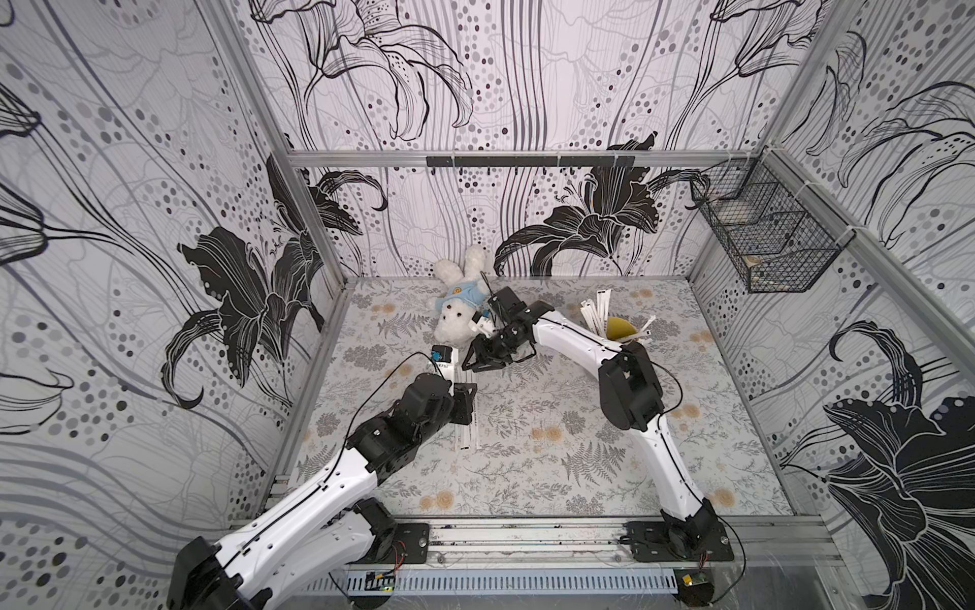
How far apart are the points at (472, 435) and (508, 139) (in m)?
0.73
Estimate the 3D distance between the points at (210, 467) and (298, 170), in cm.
71.4
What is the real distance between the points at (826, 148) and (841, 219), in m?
0.19
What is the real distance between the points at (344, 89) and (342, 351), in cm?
65.9
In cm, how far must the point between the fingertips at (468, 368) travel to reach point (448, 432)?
16.1
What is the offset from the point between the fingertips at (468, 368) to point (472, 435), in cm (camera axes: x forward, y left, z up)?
-3.6, -1.0, -15.6
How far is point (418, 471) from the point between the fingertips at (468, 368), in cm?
26.2
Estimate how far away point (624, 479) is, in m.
0.84
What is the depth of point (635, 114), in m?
0.88
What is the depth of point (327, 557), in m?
0.56
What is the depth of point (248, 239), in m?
0.82
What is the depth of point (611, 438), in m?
0.90
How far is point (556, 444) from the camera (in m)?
0.89
